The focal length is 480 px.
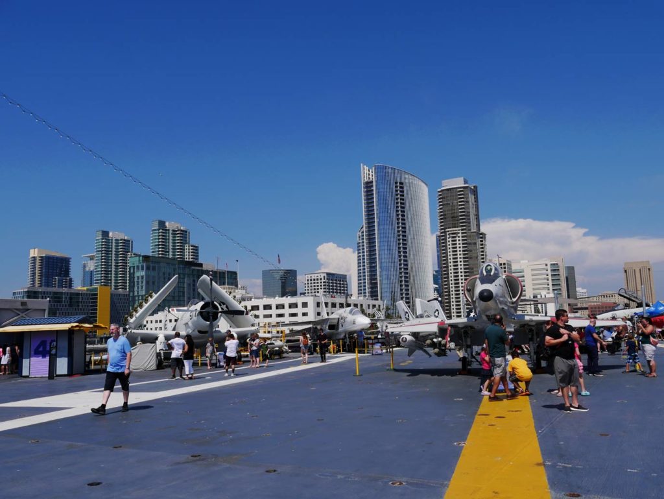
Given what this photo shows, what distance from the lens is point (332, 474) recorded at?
582cm

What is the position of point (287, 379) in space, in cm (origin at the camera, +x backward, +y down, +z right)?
(-1833, 502, -171)

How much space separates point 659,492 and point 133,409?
1098 cm

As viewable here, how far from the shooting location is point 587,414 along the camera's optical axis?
9031 millimetres

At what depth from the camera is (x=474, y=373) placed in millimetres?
18031

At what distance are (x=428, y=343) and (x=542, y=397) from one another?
28.8ft

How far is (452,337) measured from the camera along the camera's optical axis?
18.2m

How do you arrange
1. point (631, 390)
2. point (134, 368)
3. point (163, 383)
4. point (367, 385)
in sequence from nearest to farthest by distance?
point (631, 390)
point (367, 385)
point (163, 383)
point (134, 368)

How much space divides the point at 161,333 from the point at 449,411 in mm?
24489

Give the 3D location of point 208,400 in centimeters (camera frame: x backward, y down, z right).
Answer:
(-1323, 418, -343)

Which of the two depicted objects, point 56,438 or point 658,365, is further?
point 658,365

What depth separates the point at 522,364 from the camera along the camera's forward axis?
11656 mm

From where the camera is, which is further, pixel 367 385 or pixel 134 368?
pixel 134 368

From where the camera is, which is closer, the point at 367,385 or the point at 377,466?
the point at 377,466

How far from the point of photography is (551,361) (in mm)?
12539

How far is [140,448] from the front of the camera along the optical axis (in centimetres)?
755

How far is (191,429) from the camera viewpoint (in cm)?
898

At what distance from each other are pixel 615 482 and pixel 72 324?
23630 mm

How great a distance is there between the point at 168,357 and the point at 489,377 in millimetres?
21894

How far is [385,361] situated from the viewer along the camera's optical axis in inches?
1123

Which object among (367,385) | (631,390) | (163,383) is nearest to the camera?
(631,390)

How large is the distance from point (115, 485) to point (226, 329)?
2807 cm

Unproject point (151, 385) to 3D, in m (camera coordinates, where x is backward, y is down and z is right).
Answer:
(-17.66, 5.05, -6.70)
